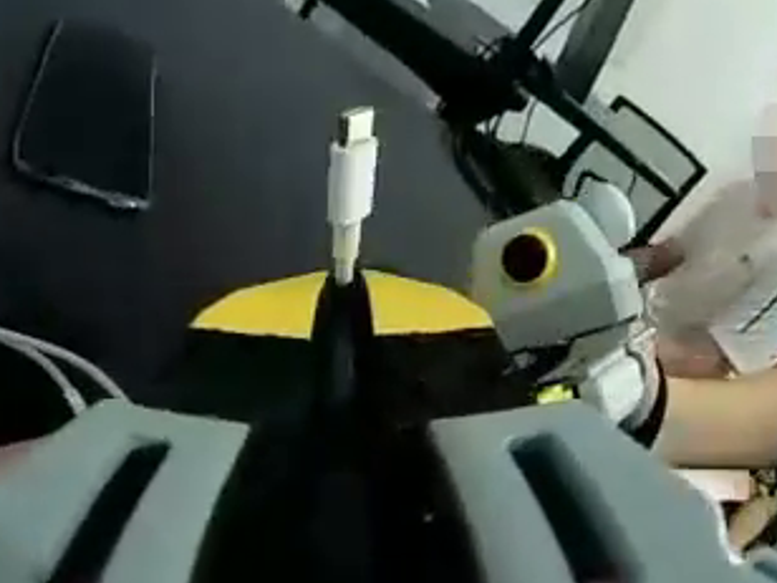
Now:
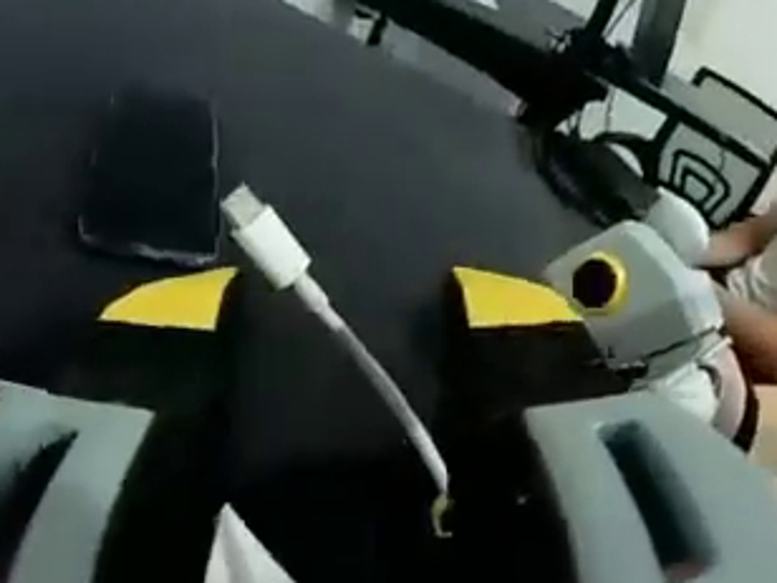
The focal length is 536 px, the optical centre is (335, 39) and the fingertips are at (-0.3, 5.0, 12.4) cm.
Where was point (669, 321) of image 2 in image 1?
[596, 304]
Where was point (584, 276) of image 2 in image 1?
[514, 250]
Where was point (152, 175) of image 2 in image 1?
[89, 112]
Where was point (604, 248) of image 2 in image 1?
[536, 224]
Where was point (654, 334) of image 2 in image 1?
[580, 315]
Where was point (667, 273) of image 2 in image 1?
[597, 255]
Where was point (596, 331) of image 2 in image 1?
[520, 319]
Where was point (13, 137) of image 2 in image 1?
out of view
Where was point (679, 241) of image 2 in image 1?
[609, 226]
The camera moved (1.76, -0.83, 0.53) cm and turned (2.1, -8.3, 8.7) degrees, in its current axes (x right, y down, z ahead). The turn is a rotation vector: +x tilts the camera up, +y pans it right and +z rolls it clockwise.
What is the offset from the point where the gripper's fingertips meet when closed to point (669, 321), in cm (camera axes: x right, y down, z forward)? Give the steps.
In image 1: (596, 304)
Lens distortion: too large to triangulate
Estimated depth ≈ 16.2 cm
Right of the camera ≈ 13.5 cm
Down from the camera ≈ 11.3 cm
Offset = (right, down, depth) - fingertips = (13.5, 11.3, 16.2) - (-0.3, 5.0, 12.4) = (13.8, 6.3, 3.8) cm
Between the fingers? no
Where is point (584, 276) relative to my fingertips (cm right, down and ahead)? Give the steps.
In image 1: (514, 250)
Lens distortion: too large to triangulate
Estimated depth ≈ 20.0 cm
Right of the camera ≈ 10.9 cm
Down from the camera ≈ 10.4 cm
Offset = (right, down, depth) - fingertips = (10.9, 10.4, 20.0) - (-0.3, 5.0, 12.4) = (11.2, 5.4, 7.6) cm
Between the fingers? no
